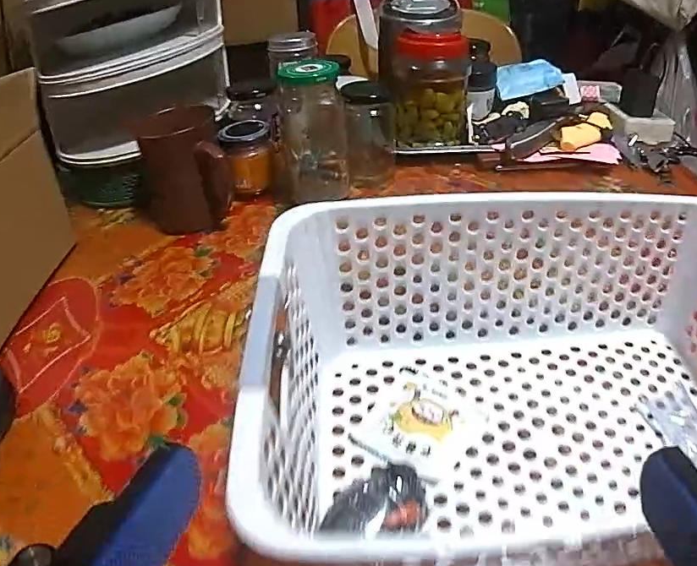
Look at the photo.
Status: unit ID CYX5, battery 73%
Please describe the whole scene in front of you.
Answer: A white basket full of holes sits on a red and orange floral tablecloth, holding a small packet with a yellow design and a dark plastic-wrapped item. Behind it are a brown mug, several glass jars, a red-lidded container of green items and a clutter of small objects. A white drawer unit and part of a cardboard box are on the left.
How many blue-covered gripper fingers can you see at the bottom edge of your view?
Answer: There are two blue gripper fingers.
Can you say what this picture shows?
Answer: It shows a white plastic basket with a few small items inside, sitting on a table with a bright floral cover and jars behind it.
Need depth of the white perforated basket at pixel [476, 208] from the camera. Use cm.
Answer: 31.0
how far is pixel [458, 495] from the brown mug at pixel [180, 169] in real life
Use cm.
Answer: 38.6
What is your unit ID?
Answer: My unit ID is CYX5.
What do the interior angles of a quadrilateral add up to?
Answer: 360 degrees
